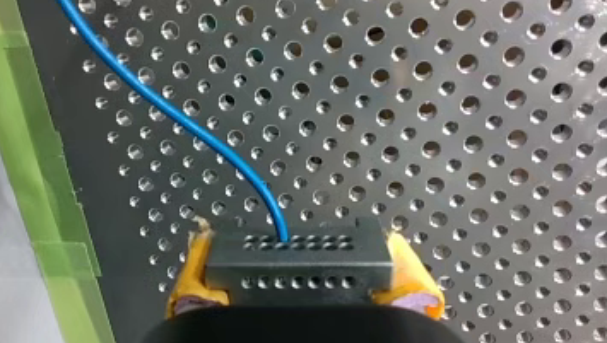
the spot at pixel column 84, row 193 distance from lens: 12.0 inches
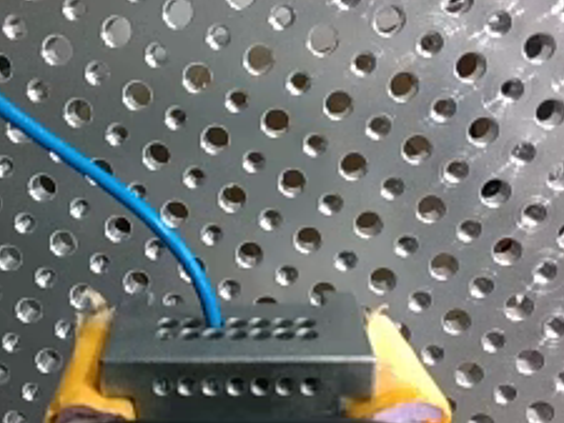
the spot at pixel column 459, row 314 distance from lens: 10.2 inches
